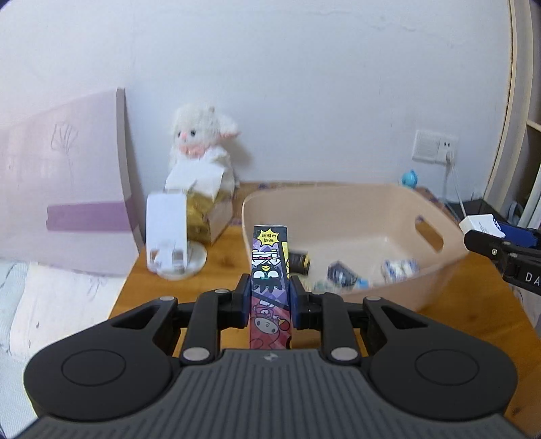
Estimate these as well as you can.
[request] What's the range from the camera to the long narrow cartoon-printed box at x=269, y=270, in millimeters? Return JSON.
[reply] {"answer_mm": 139}
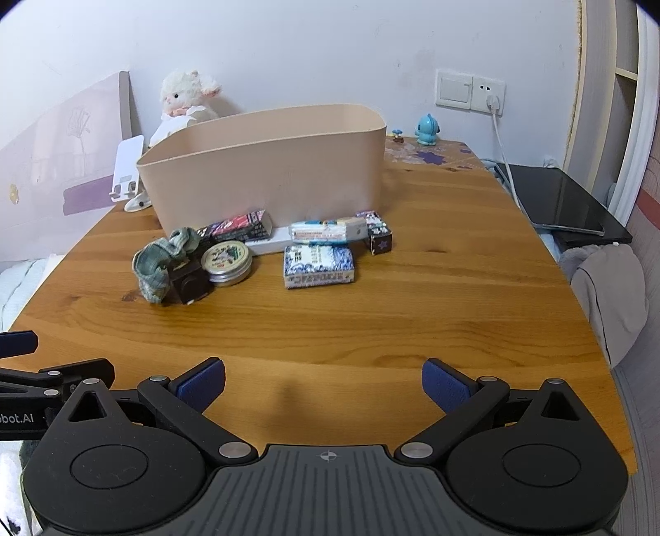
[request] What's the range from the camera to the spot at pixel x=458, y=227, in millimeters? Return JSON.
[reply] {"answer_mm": 349}
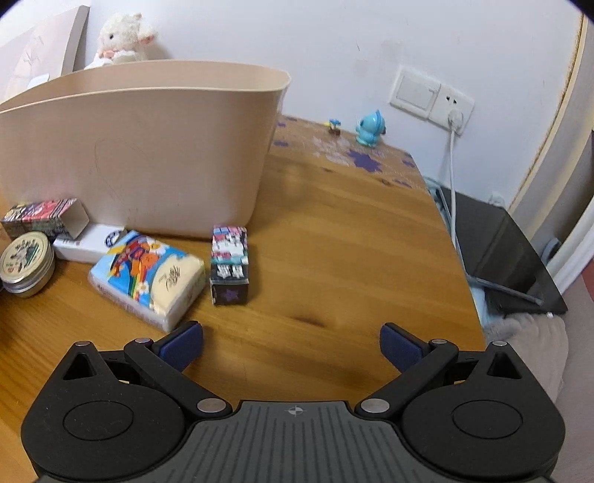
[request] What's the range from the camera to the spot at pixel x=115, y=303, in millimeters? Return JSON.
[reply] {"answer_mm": 149}
